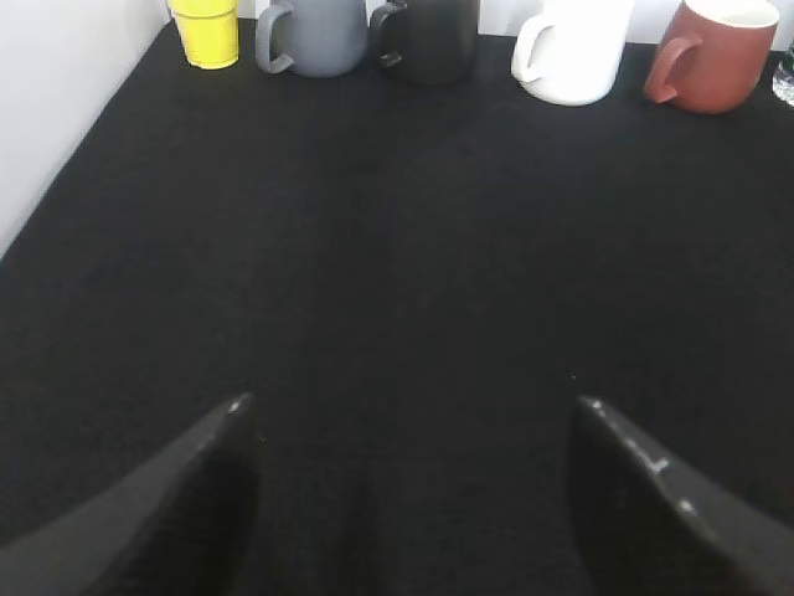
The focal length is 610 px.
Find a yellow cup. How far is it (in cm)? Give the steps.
Location: (206, 31)
Opposite edges: (180, 35), (238, 35)
Apparent size = 238 - 180 = 58 px
Real size ≈ 4.7 cm
Distance from the camera = focal length · real size / apparent size = 610 · 4.7 / 58 = 49.4 cm
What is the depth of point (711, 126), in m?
0.473
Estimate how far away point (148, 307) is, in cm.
33.8
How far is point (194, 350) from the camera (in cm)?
31.7
